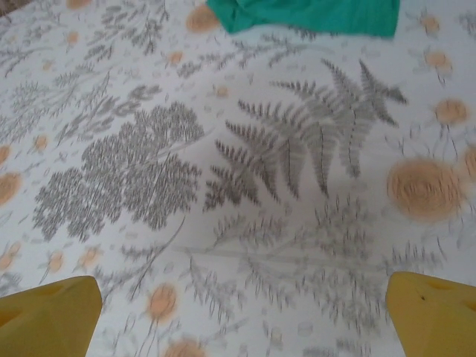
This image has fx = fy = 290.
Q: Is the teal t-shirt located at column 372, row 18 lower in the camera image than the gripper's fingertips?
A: No.
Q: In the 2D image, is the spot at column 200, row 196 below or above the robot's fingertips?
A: Above.
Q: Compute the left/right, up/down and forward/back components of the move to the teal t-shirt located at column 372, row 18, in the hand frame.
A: Right: 9.9 cm, up: 8.9 cm and forward: 17.5 cm.
